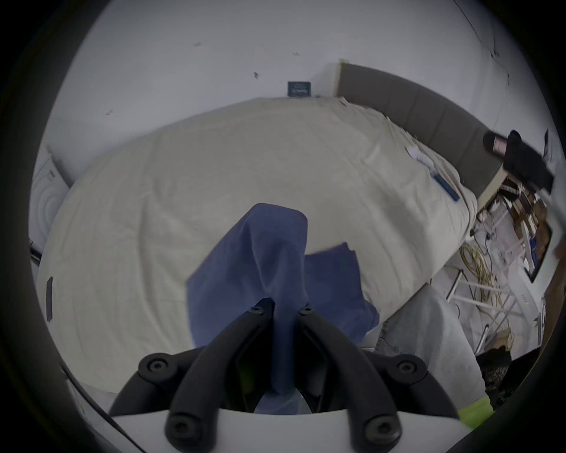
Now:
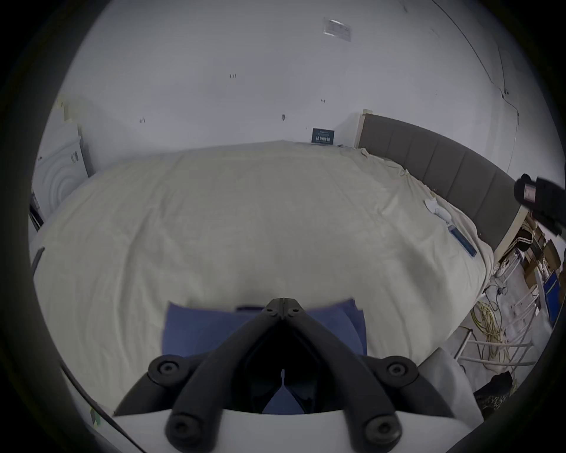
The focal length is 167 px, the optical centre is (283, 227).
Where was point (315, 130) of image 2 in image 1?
[290, 83]
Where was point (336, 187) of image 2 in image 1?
[319, 140]
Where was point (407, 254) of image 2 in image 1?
[391, 199]
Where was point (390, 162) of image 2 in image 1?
[370, 110]
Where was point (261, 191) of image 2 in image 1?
[248, 155]
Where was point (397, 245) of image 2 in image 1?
[381, 191]
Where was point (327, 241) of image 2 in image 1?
[316, 193]
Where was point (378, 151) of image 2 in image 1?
[357, 99]
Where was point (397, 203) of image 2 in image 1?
[379, 151]
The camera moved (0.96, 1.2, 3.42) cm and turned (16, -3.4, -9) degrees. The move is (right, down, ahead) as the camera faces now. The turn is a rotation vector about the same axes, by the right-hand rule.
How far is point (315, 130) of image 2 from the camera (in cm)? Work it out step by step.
In image 1: (290, 83)
Lens distortion: too large to triangulate
Estimated depth ≈ 107.4 cm
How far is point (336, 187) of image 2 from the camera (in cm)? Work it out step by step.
In image 1: (319, 140)
Lens distortion: too large to triangulate
Estimated depth ≈ 50.6 cm
